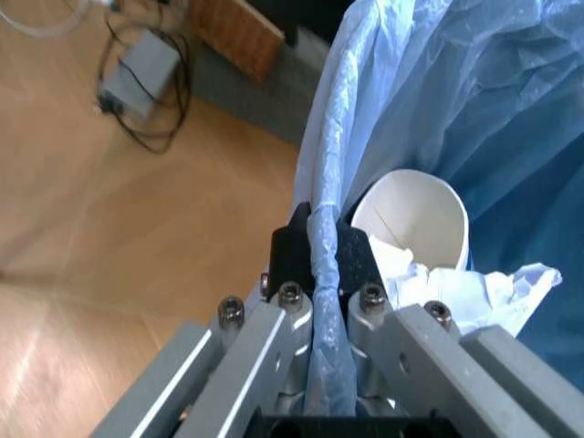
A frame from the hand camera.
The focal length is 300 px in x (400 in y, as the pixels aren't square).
<question>The spot at [113, 239] vs the spot at [182, 95], which is nearer the lens?</question>
<answer>The spot at [113, 239] sits closer.</answer>
<question>Checking: how far is the spot at [60, 99] from my camera right now?</question>
<answer>Around 85.7cm.</answer>
<question>How far off is the spot at [141, 286] from whoever took this picture?</question>
<answer>I'd estimate 78.7cm.</answer>
<question>does the camera sit more than 100cm from the spot at [69, 382]</question>
<answer>No</answer>
<question>Please compare the spot at [187, 88] and the spot at [140, 108] and say which is nearer to the camera.</question>
<answer>Closer: the spot at [140, 108]</answer>
<question>need distance the spot at [140, 108] to the spot at [187, 88]</question>
<answer>Roughly 20.0cm.</answer>
